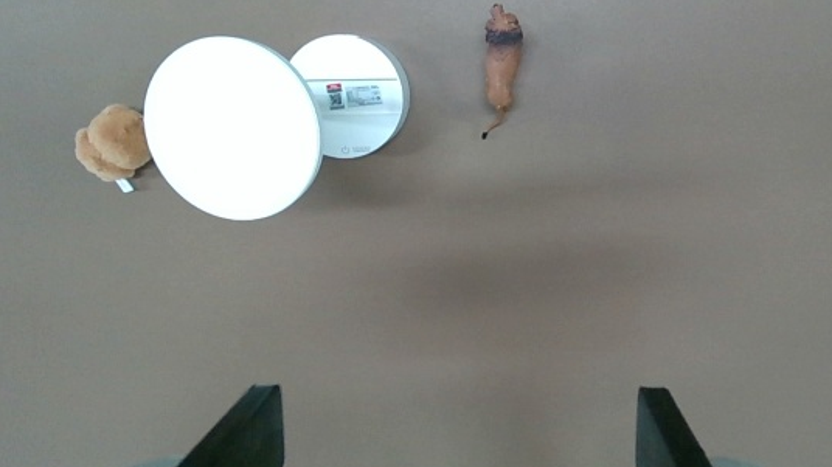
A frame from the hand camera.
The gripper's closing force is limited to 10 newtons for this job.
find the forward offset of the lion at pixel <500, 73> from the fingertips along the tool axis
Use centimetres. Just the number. 39.2
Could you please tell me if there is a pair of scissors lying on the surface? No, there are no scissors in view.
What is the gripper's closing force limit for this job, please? The closing force is limited to 10 newtons.
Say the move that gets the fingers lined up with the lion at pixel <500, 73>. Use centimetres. right by 1.0; up by 11.9
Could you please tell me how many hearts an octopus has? Three hearts
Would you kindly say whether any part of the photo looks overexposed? Yes, the large round white disc is so bright that it shows no surface detail.
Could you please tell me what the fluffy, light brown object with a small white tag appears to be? It appears to be a soft plush toy.
